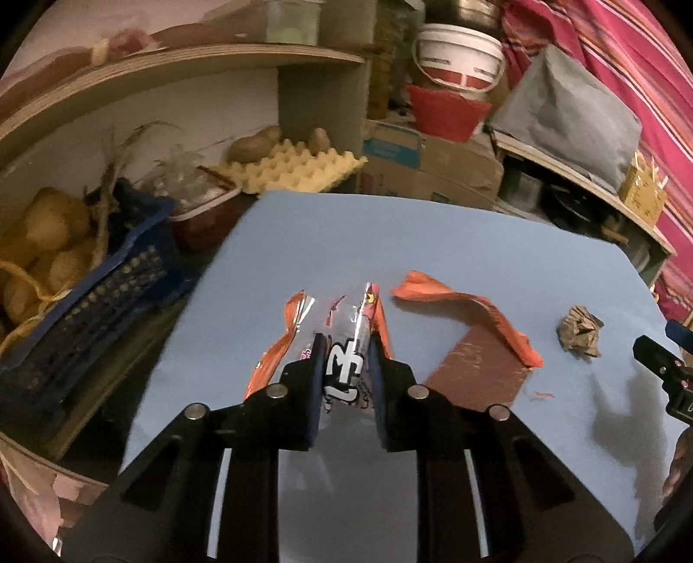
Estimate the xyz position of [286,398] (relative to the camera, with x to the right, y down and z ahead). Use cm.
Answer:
(-1.8, 3.6, 7.2)

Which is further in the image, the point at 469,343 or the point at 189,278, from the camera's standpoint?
the point at 189,278

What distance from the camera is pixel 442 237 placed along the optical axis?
0.293 meters

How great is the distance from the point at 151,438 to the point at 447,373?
0.698 feet

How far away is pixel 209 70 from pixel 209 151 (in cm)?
21.0

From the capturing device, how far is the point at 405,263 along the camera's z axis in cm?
26.0

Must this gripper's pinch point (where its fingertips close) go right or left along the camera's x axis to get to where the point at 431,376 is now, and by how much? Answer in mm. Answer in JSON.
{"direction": "right", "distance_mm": 57}

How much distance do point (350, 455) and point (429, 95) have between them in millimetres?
701

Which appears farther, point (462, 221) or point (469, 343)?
point (462, 221)

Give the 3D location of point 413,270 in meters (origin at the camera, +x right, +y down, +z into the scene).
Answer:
(0.059, -0.005, 0.233)

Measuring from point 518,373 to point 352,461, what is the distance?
0.437 feet

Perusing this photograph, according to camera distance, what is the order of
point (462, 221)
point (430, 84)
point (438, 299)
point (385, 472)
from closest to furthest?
1. point (385, 472)
2. point (438, 299)
3. point (462, 221)
4. point (430, 84)

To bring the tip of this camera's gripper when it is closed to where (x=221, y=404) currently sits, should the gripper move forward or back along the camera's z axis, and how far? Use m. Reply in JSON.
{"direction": "forward", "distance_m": 0.021}

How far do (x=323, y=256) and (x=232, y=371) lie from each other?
5.51 inches

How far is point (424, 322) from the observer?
21.0 cm

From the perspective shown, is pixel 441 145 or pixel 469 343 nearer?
pixel 469 343

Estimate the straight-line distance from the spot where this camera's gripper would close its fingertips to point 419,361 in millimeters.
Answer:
81

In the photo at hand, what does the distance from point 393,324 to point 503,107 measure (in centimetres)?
88.4

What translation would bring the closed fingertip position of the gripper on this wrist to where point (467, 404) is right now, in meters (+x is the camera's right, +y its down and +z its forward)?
(0.078, 0.048, 0.015)

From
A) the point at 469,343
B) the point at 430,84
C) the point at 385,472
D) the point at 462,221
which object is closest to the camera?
the point at 385,472

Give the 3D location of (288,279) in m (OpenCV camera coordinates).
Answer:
(-0.053, 0.003, 0.241)

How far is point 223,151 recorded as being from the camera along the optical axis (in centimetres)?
54.5

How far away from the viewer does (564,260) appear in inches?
11.28

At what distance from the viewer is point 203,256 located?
14.47 inches

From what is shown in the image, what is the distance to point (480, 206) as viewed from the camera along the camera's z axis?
56.8 centimetres

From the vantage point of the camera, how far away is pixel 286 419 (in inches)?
2.63

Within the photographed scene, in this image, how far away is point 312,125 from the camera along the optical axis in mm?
638
